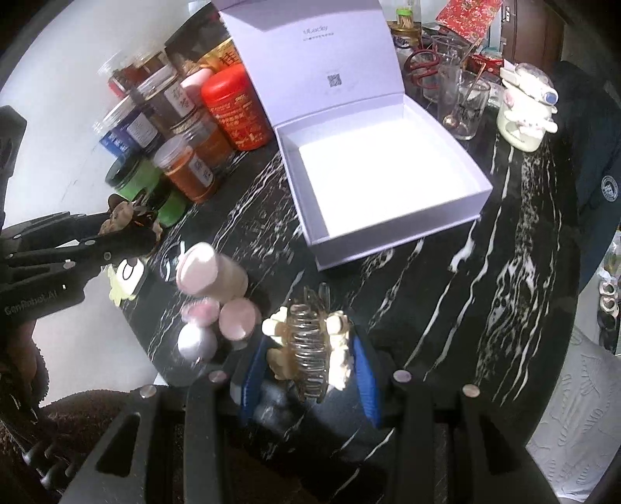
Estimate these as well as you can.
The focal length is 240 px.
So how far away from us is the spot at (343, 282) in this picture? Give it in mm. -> About 269 mm.
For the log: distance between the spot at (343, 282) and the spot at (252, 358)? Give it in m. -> About 0.195 m.
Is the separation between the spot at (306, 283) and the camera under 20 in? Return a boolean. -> True
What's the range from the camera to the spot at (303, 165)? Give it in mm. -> About 348 mm.
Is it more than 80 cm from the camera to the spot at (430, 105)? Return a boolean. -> False
